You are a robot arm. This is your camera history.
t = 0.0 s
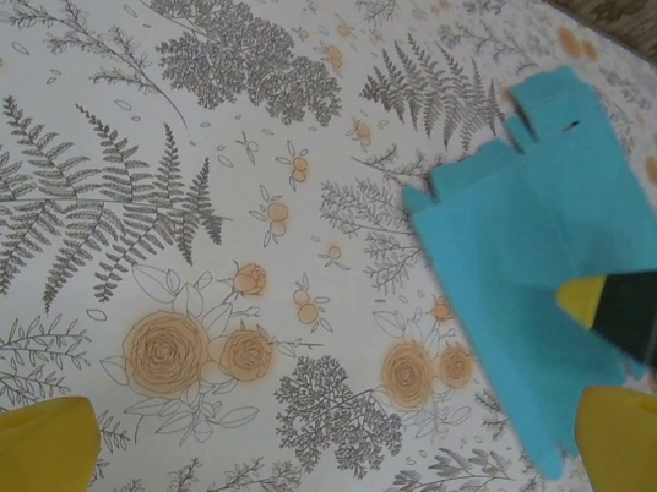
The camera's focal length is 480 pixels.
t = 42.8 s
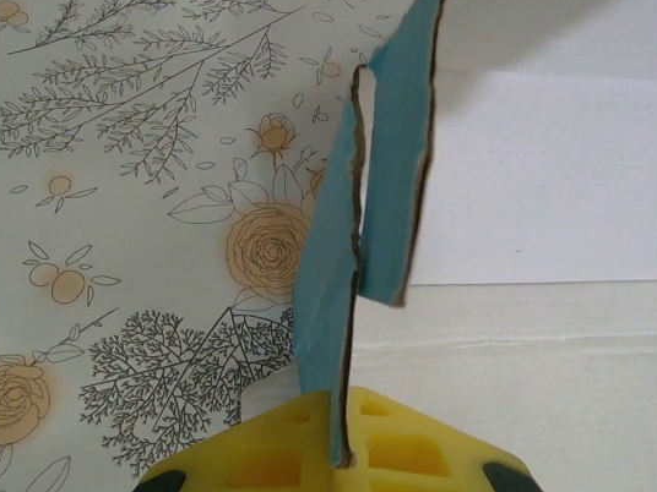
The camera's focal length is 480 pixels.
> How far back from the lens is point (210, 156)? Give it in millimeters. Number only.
204
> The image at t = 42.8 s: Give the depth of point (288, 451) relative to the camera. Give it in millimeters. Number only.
72
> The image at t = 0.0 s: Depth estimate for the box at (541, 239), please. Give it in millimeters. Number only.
397
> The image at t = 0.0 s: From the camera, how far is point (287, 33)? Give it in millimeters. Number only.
318
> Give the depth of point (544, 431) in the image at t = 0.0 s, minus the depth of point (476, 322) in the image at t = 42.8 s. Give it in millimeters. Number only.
144
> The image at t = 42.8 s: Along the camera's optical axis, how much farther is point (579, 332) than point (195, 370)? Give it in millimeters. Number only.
30
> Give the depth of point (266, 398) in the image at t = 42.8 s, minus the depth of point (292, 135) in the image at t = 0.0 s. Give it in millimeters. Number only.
-125
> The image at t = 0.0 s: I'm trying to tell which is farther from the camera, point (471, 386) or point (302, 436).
point (471, 386)
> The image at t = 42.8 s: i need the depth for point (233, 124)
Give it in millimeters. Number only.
211
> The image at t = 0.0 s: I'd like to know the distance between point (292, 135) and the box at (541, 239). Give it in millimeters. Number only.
232
